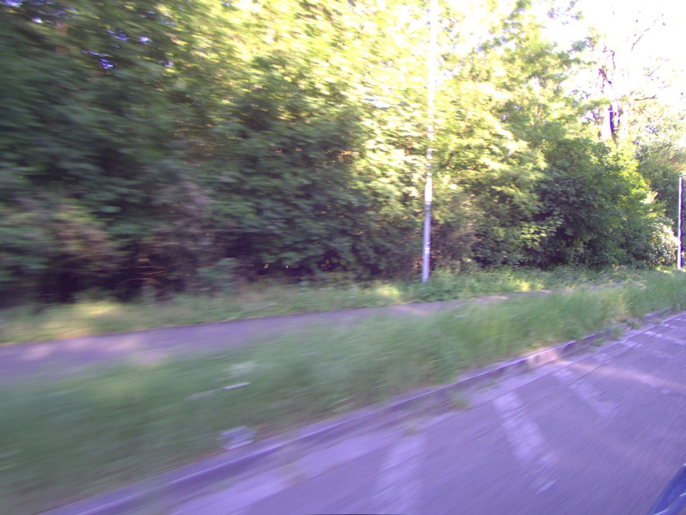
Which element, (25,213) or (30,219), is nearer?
(25,213)

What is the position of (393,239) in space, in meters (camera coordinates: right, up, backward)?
(1.48, 0.51, -12.34)

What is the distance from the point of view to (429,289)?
38.1 feet

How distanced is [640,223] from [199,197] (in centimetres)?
2564

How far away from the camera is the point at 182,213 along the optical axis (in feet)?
27.2

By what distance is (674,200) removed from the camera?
41.1m

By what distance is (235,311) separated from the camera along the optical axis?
784 cm

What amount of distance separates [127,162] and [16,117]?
6.68ft

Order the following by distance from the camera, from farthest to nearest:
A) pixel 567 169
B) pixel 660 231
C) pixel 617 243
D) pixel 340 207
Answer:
pixel 660 231
pixel 617 243
pixel 567 169
pixel 340 207

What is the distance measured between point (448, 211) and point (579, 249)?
11586 mm

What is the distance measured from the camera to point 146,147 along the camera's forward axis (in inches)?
329

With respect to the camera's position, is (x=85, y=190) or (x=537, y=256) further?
(x=537, y=256)

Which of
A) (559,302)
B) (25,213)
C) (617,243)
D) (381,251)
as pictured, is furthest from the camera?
(617,243)

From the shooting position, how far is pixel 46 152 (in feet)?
23.1

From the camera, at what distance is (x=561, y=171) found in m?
17.0

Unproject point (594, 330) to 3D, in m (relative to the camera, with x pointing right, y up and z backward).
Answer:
(4.67, -1.30, -7.80)

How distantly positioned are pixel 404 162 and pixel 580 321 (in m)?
5.77

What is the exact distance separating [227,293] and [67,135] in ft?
12.0

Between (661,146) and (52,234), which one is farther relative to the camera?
(661,146)

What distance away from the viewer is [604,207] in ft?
63.0

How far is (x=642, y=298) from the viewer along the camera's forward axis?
10.4 meters

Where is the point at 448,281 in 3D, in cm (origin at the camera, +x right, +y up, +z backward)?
(302, -66, -1212)

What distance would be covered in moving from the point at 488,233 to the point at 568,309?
29.1 ft
